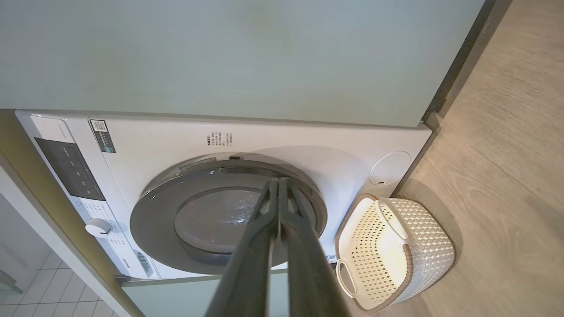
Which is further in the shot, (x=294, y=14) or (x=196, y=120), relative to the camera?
(x=196, y=120)

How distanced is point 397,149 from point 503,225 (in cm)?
22.9

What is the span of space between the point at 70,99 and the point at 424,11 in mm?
550

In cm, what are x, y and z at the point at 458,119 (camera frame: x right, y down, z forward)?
(38.7, -8.7, 45.0)

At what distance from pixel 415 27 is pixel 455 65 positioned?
0.138 meters

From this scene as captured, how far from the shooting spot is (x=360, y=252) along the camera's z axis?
0.665 meters

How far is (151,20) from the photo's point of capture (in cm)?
26.6

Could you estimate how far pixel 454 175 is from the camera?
17.94 inches

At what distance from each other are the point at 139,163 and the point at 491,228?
0.663 m

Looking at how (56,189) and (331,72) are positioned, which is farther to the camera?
(56,189)

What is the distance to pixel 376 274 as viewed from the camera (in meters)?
0.622

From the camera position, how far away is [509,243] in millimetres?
347

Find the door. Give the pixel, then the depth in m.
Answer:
[154,220], 0.452 m

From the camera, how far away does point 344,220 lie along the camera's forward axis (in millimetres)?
631

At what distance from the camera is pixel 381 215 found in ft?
1.468

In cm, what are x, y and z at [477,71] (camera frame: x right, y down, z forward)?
(39.9, -18.0, 41.2)

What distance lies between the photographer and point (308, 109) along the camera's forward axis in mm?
386

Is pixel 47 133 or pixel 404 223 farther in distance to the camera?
pixel 404 223
